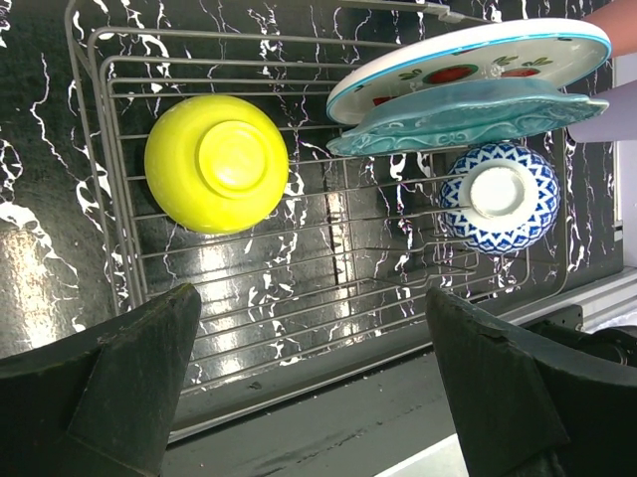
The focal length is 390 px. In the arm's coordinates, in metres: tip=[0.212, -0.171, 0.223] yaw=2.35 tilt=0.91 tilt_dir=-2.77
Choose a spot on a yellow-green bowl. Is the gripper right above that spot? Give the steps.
Yellow-green bowl: pixel (215, 158)
Where the gripper would land: (205, 250)
Gap right in the image ≈ -0.009 m (measured in the arm's xy plane; from this camera angle, the point appears right of the landing spot)
Gap up in the image ≈ 0.068 m
Image right, in the arm's axes = (cos(yaw), sin(yaw)) = (cos(2.35), sin(2.35)) = (-0.703, 0.711)
Image up, in the arm's axes = (-sin(yaw), cos(yaw)) = (-0.711, -0.703)
Move = gap right × image right + gap up × image up = -0.009 × (-0.703, 0.711) + 0.068 × (-0.711, -0.703) = (-0.042, -0.054) m
Target = tip + move = (0.212, -0.171) + (-0.042, -0.054) = (0.170, -0.225) m
Distance to move = √((-0.042)² + (-0.054)²) = 0.068 m
Lined up (within 0.02 m)? 0.068 ≥ 0.02, so no
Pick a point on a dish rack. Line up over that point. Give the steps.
Dish rack: pixel (332, 275)
Where the gripper would land: (205, 250)
Gap right in the image ≈ 0.129 m
Gap up in the image ≈ -0.029 m
Image right, in the arm's axes = (cos(yaw), sin(yaw)) = (cos(2.35), sin(2.35)) = (-0.703, 0.711)
Image up, in the arm's axes = (-sin(yaw), cos(yaw)) = (-0.711, -0.703)
Move = gap right × image right + gap up × image up = 0.129 × (-0.703, 0.711) + (-0.029) × (-0.711, -0.703) = (-0.070, 0.112) m
Target = tip + move = (0.212, -0.171) + (-0.070, 0.112) = (0.142, -0.059) m
Distance to move = √((-0.070)² + 0.112²) = 0.132 m
Lined up before the move (within 0.02 m)? 0.132 ≥ 0.02, so no
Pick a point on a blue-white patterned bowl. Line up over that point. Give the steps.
Blue-white patterned bowl: pixel (503, 194)
Where the gripper would land: (205, 250)
Gap right in the image ≈ 0.244 m
Gap up in the image ≈ 0.055 m
Image right, in the arm's axes = (cos(yaw), sin(yaw)) = (cos(2.35), sin(2.35)) = (-0.703, 0.711)
Image up, in the arm's axes = (-sin(yaw), cos(yaw)) = (-0.711, -0.703)
Move = gap right × image right + gap up × image up = 0.244 × (-0.703, 0.711) + 0.055 × (-0.711, -0.703) = (-0.211, 0.135) m
Target = tip + move = (0.212, -0.171) + (-0.211, 0.135) = (0.001, -0.036) m
Distance to move = √((-0.211)² + 0.135²) = 0.250 m
Lined up before the move (within 0.02 m)? 0.250 ≥ 0.02, so no
